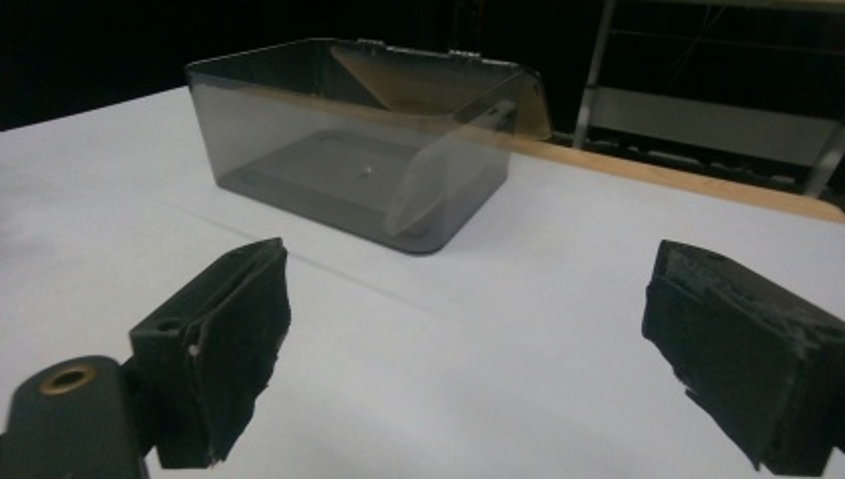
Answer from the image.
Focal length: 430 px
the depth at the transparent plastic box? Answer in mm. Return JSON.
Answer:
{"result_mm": 261}
